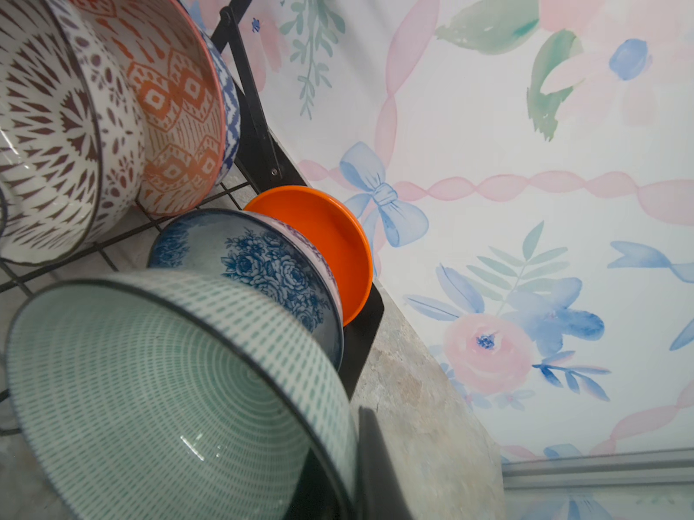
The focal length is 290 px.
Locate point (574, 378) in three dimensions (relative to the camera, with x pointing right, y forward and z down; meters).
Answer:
(0.322, 0.411, 0.156)

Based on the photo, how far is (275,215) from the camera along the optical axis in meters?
0.22

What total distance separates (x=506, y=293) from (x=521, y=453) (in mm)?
303

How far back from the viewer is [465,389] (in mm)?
480

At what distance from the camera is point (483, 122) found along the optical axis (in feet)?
1.04

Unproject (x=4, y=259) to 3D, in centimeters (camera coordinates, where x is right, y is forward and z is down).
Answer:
(-15.7, 13.4, 0.0)

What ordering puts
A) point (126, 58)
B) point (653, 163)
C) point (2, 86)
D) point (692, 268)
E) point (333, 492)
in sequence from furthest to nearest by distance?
point (692, 268)
point (653, 163)
point (126, 58)
point (2, 86)
point (333, 492)

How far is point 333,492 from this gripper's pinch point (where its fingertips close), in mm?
31

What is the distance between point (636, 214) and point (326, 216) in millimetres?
336

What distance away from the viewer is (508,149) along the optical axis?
0.32 metres

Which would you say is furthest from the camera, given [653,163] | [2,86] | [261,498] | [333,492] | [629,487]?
[629,487]

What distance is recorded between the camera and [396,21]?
301mm

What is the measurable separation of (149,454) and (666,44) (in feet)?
1.48

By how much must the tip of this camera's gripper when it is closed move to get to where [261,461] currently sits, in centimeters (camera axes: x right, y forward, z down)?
(-3.3, 2.3, 2.5)

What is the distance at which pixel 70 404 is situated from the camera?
99mm

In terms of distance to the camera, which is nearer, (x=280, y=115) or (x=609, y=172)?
(x=609, y=172)

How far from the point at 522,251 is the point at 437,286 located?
0.374 ft

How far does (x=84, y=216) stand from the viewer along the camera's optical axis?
15.4cm

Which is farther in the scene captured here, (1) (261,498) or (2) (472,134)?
(2) (472,134)

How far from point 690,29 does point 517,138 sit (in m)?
0.14

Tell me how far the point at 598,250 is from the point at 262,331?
408mm

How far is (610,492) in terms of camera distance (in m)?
0.43

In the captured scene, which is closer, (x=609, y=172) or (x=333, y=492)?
(x=333, y=492)

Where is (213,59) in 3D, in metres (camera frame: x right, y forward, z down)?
(-0.070, 0.153, -0.099)

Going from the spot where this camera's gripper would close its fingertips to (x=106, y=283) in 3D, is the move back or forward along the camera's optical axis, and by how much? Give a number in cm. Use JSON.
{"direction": "back", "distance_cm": 2.9}

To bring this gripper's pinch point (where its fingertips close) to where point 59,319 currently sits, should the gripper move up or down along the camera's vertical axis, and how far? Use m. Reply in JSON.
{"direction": "up", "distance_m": 0.035}

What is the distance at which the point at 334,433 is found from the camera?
0.06 metres
